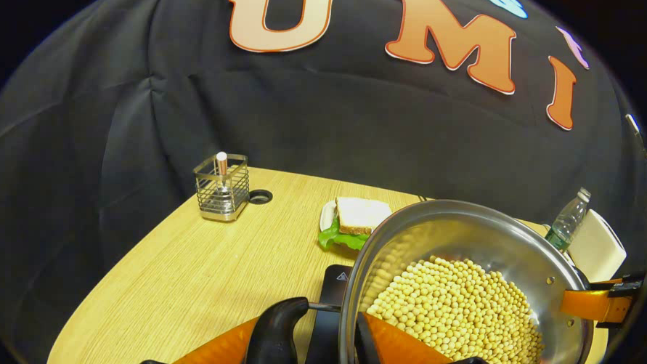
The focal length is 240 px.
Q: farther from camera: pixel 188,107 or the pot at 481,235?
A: Pixel 188,107
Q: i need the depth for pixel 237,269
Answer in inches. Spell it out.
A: Ten inches
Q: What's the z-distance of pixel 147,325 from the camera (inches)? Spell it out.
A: Six inches
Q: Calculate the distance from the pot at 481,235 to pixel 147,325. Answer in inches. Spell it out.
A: Sixteen inches
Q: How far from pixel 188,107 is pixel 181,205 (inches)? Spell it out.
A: Fifteen inches
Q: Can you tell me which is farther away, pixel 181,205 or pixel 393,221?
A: Pixel 181,205
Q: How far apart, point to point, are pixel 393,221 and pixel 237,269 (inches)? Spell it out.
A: Nine inches
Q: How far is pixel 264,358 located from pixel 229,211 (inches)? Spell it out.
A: Twelve inches
